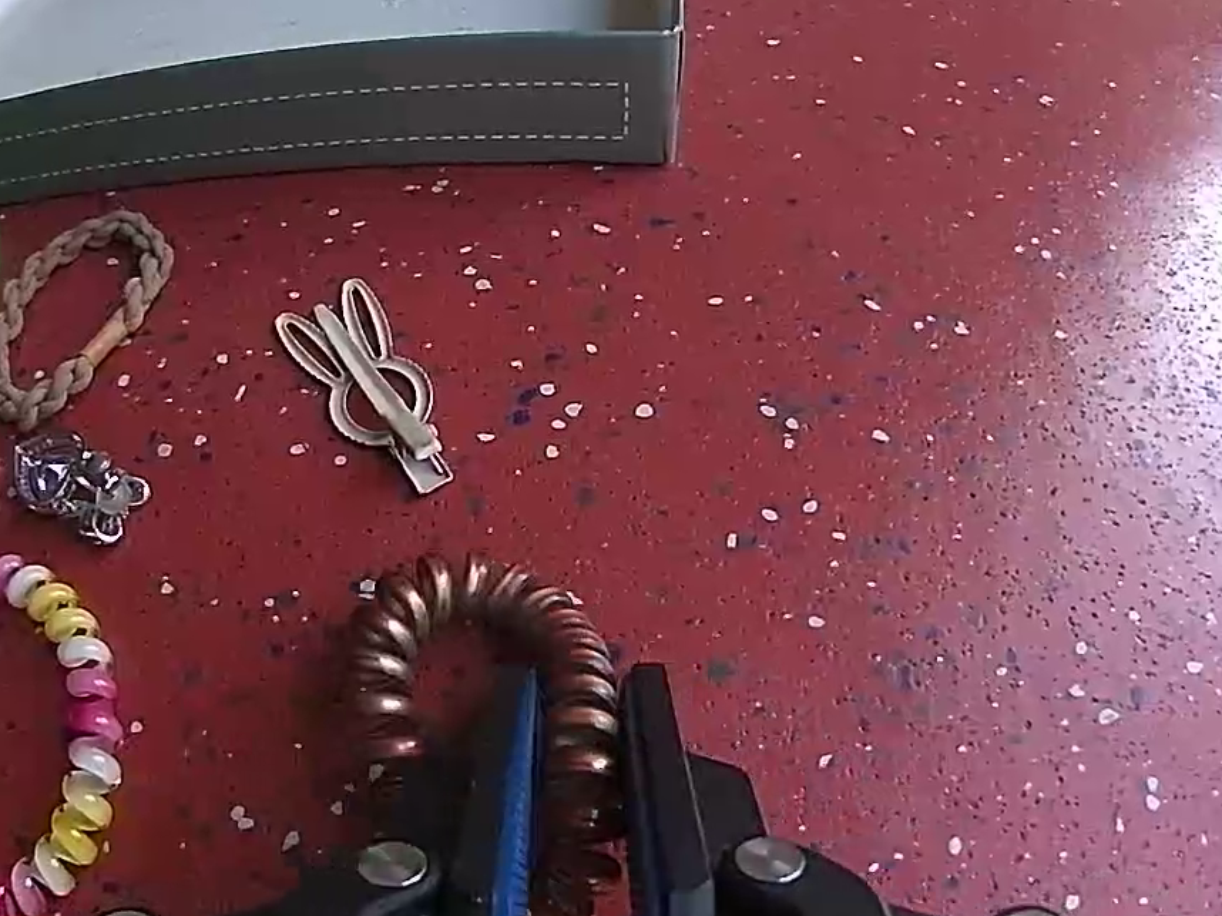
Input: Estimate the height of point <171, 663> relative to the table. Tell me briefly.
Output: It's 0.0 cm up.
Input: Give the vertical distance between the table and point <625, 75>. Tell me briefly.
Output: It's 2.6 cm up.
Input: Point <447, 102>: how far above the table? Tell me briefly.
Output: It's 1.9 cm up.
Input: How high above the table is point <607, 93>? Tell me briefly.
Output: It's 2.1 cm up.
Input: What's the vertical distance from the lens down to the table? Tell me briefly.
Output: The camera is at 12.9 cm.
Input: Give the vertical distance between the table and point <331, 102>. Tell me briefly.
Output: Its height is 2.1 cm.
